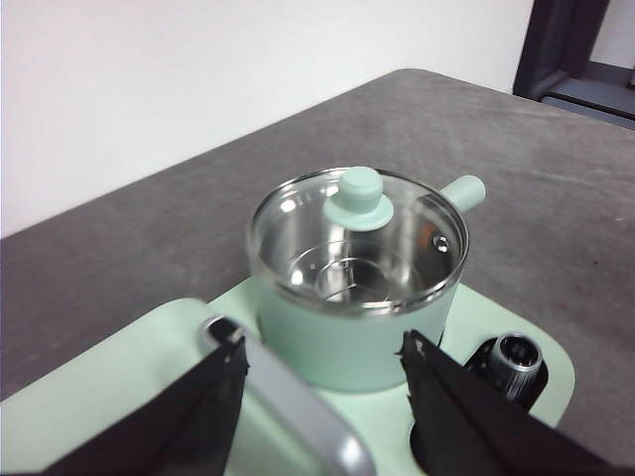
how far do the fingers have to go forward to get to the lid located at (356, 204)
Answer in cm. Roughly is fine. 18 centimeters
Is my end effector aligned on the lid located at (356, 204) inside 4.7 centimeters? Write 1 for yes and 0 for no. 1
